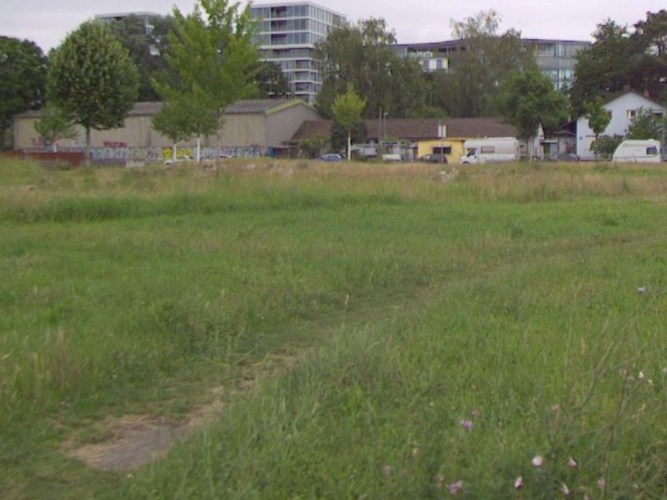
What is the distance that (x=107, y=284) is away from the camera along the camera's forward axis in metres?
8.67

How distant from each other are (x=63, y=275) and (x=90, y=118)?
37.0 m

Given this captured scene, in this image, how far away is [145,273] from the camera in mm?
9369

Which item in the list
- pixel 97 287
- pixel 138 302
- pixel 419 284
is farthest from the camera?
pixel 419 284

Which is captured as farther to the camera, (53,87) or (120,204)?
(53,87)

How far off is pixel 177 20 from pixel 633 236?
875 inches

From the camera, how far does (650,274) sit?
28.3 ft

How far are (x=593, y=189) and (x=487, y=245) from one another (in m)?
14.6

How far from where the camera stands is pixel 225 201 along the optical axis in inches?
741

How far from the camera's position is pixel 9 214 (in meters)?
17.1

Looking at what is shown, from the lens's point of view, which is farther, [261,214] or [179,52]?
[179,52]

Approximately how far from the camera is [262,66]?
103ft

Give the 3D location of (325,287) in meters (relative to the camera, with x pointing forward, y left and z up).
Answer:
(8.37, 0.05, -0.32)

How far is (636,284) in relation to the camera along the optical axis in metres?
8.44

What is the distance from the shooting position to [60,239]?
13.5 m

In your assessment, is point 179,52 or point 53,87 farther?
point 53,87

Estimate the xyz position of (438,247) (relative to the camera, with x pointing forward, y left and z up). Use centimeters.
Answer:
(1099, -132, 3)

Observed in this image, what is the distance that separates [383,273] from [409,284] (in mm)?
282

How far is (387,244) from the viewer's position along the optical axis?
11735 millimetres

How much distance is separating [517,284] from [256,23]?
2482 cm

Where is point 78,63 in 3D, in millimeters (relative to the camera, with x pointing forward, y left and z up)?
(44779, 12654, 8973)

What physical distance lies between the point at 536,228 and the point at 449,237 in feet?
6.46

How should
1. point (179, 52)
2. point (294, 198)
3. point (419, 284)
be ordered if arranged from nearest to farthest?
point (419, 284)
point (294, 198)
point (179, 52)
